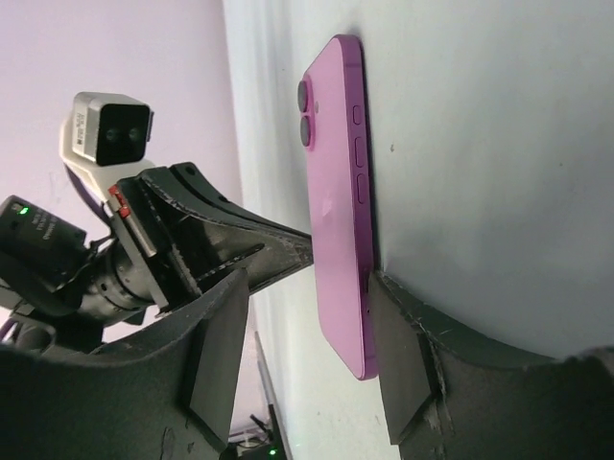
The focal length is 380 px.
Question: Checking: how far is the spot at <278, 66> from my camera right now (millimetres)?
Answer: 295mm

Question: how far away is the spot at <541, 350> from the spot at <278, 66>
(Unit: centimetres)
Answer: 27.5cm

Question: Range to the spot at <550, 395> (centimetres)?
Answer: 4.0cm

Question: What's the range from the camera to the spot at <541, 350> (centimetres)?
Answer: 8.2cm

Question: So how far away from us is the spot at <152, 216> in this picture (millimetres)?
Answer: 237mm

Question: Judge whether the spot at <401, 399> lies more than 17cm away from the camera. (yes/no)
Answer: no

